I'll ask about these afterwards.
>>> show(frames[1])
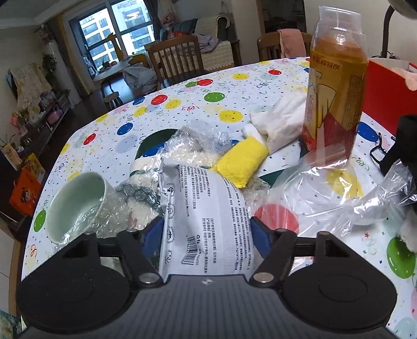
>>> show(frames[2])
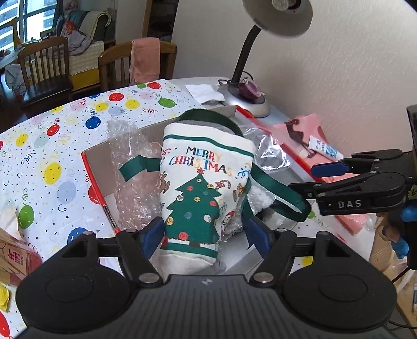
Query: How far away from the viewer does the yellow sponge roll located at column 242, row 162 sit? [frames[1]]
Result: 20.5 centimeters
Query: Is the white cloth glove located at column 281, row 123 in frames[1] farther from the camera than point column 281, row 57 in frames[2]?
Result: No
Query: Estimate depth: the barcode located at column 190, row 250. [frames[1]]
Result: 11.6 centimeters
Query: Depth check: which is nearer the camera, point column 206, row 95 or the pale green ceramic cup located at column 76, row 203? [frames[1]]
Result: The pale green ceramic cup located at column 76, row 203
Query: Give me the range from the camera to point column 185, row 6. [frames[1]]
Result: 234.3 centimeters
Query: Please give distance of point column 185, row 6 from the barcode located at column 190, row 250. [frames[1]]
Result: 360.4 centimeters
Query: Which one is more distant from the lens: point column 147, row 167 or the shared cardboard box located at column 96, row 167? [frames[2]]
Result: The shared cardboard box located at column 96, row 167
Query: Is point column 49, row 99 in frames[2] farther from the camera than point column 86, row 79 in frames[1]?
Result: No
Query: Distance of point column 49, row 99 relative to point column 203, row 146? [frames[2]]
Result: 138.4 centimeters
